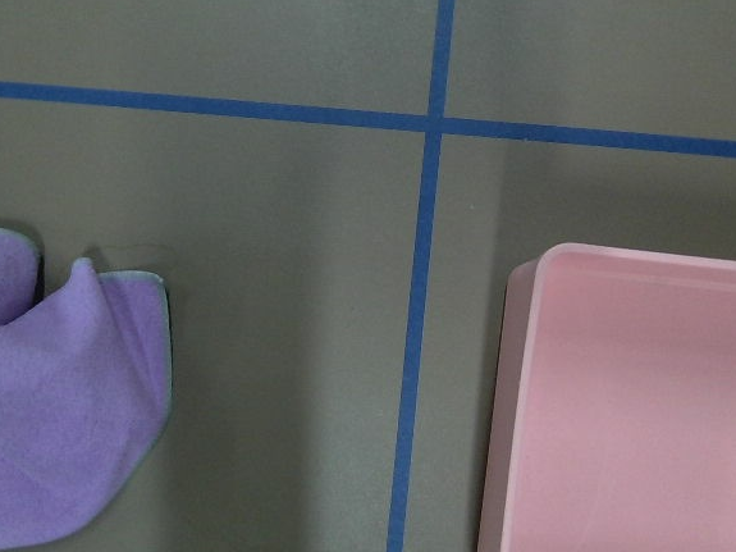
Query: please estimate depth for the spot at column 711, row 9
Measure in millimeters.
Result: 356 millimeters
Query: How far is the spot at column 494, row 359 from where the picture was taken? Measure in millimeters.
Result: 365 millimeters
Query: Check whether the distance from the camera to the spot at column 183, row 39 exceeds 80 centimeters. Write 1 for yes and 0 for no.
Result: 0
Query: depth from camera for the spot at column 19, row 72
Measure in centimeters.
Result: 37 centimeters
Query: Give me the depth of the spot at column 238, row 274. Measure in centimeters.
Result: 37 centimeters
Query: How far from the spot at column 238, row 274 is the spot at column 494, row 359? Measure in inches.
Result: 7 inches
